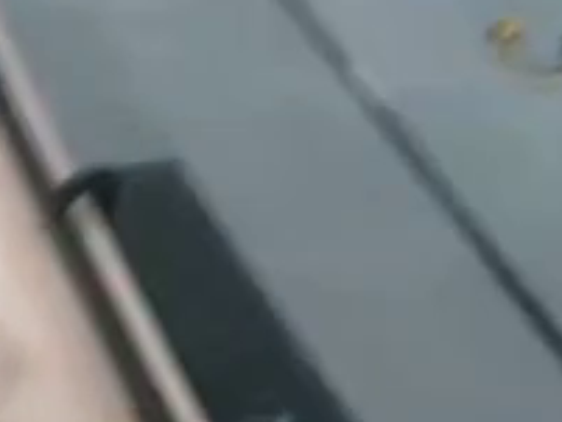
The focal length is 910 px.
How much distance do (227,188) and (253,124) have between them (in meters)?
0.27

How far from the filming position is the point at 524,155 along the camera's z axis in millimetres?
2633

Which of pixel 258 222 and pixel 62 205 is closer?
pixel 62 205

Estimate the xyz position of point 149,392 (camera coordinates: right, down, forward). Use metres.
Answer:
(-0.098, 0.138, 0.690)

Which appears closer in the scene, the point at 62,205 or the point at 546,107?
the point at 62,205

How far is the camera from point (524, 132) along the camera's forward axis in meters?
2.72

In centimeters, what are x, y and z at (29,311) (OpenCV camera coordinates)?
(-19.4, 8.0, 72.5)

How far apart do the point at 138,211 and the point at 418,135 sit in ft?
4.79

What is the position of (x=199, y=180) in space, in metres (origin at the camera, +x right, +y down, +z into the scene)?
(-0.183, -0.068, 2.153)

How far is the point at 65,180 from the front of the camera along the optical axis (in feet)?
2.62

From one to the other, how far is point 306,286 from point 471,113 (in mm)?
978

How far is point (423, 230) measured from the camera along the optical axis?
226.2cm

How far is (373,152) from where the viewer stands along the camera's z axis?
7.973 feet

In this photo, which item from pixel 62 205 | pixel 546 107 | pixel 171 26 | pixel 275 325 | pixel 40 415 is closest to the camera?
pixel 40 415

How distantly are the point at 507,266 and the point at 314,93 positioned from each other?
0.72 meters

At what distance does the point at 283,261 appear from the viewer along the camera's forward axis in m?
2.04

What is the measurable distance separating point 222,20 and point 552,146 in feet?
3.42

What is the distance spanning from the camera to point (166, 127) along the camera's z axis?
225.6cm

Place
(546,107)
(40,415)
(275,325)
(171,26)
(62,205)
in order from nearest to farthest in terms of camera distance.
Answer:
(40,415)
(62,205)
(275,325)
(171,26)
(546,107)

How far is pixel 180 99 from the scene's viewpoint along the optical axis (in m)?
2.35

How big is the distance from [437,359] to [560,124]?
46.29 inches

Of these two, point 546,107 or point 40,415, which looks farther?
point 546,107

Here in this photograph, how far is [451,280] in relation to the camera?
7.078ft
